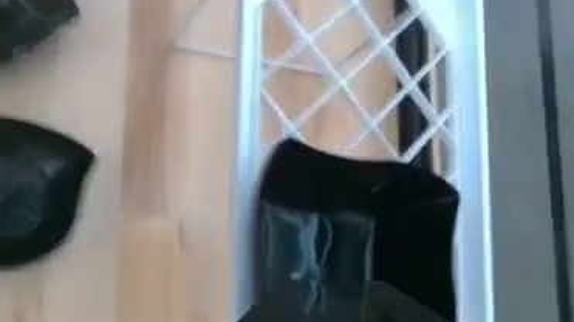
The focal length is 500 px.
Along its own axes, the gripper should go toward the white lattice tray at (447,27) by 72 millimetres right and 55 millimetres up.
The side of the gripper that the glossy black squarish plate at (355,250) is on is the right.
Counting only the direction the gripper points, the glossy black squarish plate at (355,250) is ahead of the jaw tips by 83 millimetres.
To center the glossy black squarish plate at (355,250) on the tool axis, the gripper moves 17 millimetres right and 26 millimetres down.
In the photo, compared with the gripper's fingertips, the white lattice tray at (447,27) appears higher.
